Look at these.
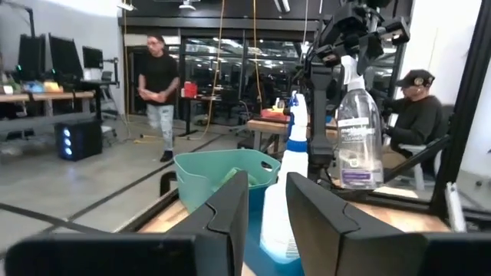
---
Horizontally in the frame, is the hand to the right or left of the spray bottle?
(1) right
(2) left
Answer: (2)
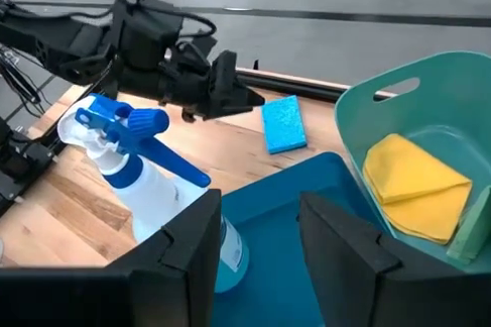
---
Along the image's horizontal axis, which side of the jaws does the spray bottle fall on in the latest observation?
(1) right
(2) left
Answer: (2)
